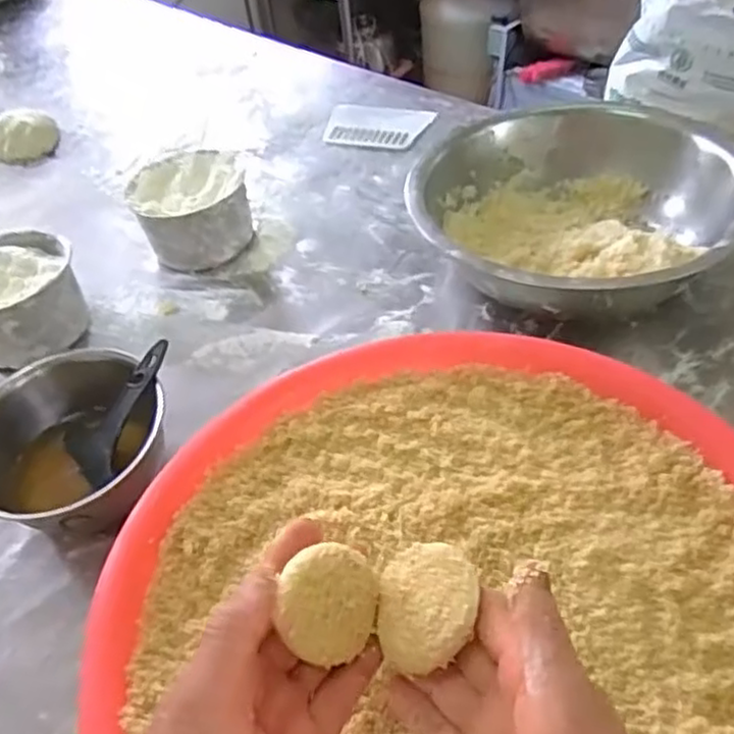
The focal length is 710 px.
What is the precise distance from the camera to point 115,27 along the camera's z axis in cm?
146.6

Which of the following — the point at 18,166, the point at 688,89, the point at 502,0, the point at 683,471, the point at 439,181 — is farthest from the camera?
the point at 502,0

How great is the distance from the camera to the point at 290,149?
1.079m

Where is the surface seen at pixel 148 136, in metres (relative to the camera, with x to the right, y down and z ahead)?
(-0.349, -0.369, 1.143)

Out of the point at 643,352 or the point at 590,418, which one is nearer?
the point at 590,418

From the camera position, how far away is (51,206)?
1067mm

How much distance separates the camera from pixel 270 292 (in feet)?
2.771

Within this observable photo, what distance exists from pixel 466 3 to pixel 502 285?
1888 millimetres

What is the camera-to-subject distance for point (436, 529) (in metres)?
0.473

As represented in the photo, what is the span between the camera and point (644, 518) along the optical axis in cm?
47.2

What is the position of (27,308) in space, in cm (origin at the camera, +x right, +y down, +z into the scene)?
(-36.2, -6.2, 76.0)

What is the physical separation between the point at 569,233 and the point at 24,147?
2.766ft

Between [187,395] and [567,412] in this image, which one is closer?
[567,412]

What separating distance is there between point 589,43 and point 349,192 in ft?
4.688

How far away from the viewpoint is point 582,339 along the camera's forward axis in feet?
2.534

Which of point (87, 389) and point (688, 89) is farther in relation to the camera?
point (688, 89)

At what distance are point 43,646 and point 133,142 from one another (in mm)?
820

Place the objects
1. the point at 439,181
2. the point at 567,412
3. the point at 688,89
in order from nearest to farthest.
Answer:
the point at 567,412
the point at 439,181
the point at 688,89

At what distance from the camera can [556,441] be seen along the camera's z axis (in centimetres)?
52.9

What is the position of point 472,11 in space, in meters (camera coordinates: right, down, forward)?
(0.339, -1.140, 2.295)

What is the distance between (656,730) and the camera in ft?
1.257

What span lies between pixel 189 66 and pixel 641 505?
1152 mm

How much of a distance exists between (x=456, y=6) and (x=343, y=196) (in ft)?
5.477
